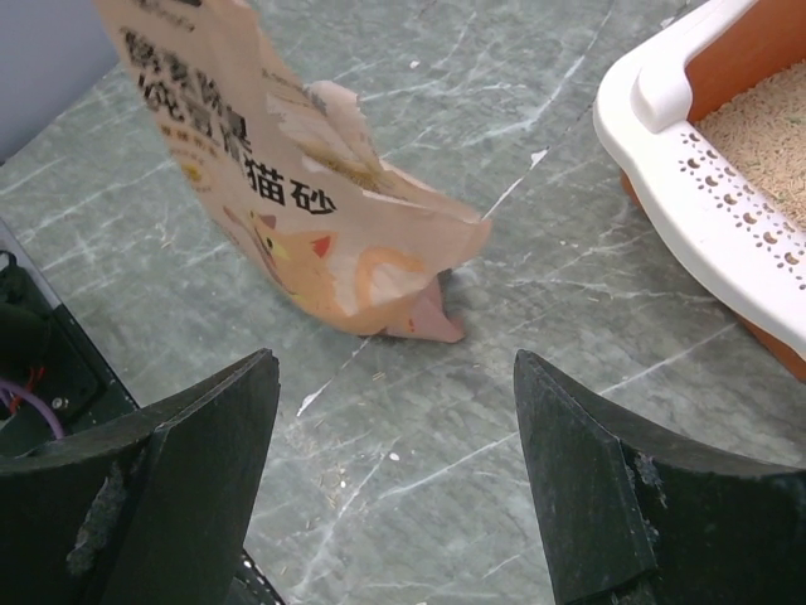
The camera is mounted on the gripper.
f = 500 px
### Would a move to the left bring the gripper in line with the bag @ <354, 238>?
Yes.

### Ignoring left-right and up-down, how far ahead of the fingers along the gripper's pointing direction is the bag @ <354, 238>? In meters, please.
0.130

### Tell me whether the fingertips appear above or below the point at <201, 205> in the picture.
Below.

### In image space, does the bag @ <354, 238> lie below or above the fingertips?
Above.

